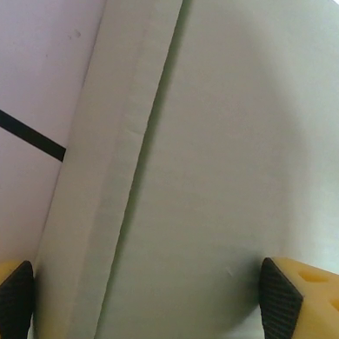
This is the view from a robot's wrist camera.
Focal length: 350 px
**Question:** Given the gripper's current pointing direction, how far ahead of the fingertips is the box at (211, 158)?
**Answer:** 0.6 cm

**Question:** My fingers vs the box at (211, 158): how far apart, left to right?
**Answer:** 1.6 cm to the right

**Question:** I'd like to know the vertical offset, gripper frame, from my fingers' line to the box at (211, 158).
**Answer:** 3.3 cm up

